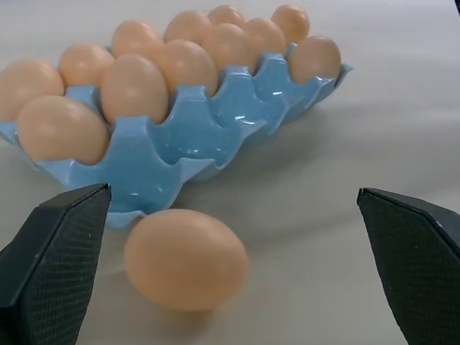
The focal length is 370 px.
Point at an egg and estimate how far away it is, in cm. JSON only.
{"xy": [185, 259], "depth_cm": 13.0}
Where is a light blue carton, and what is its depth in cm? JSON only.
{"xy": [150, 158], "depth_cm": 18.0}
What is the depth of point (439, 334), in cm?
6.8
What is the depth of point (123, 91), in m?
0.192
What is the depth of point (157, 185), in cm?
17.8
